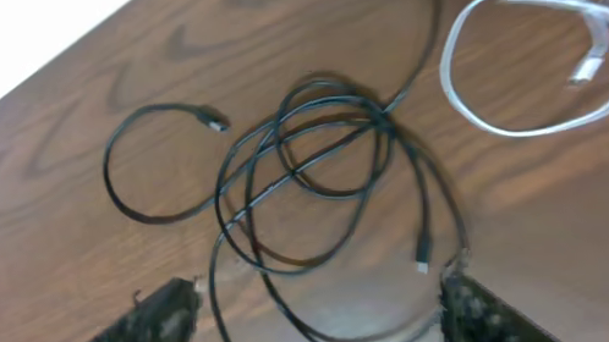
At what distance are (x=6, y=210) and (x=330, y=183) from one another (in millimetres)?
392

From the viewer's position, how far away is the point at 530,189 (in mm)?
293

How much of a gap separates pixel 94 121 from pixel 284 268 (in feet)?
0.859

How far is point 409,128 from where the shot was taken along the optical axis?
1.061ft

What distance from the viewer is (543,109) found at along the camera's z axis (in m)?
0.293

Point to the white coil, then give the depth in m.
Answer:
(605, 45), 0.282 m

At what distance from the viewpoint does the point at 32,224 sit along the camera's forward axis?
44.9cm

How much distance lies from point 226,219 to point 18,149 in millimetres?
284

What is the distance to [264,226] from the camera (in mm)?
359

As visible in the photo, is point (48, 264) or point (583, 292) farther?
point (48, 264)

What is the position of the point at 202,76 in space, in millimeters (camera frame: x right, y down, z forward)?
(-99, -92, 388)

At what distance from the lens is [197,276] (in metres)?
0.378

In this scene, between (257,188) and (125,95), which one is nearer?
(257,188)

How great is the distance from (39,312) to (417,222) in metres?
0.419

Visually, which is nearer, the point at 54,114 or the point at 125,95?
the point at 125,95

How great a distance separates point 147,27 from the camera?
1.351 ft

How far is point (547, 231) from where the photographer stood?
0.288 meters

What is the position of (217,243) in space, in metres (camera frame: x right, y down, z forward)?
(-0.082, 0.068, 0.373)
